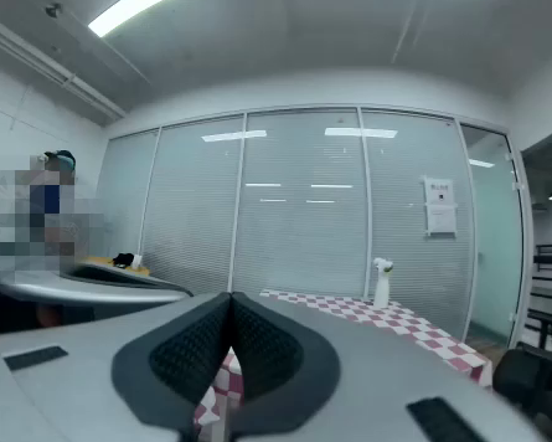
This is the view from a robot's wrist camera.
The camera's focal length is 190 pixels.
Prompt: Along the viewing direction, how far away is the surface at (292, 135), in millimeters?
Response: 1629 mm.

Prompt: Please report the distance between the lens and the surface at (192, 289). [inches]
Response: 62.3 in.

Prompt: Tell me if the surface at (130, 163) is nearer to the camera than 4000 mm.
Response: Yes.

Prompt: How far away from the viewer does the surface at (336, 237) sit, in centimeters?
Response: 149.9 cm.

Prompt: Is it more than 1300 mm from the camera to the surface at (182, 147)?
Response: Yes.

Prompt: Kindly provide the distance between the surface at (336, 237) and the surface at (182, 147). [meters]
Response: 1.766 m.

